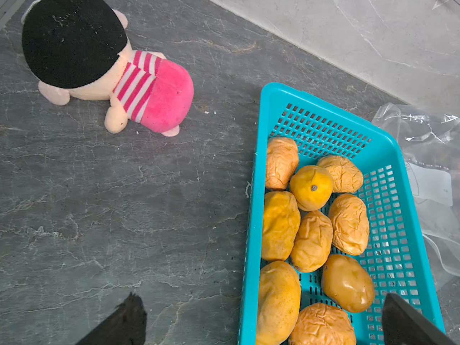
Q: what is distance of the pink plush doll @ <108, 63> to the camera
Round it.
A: About 28 cm from the camera.
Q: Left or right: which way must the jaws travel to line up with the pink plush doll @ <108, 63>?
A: left
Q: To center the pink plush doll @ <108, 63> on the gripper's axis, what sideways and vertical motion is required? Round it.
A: You'd move 18 cm left and 7 cm up.
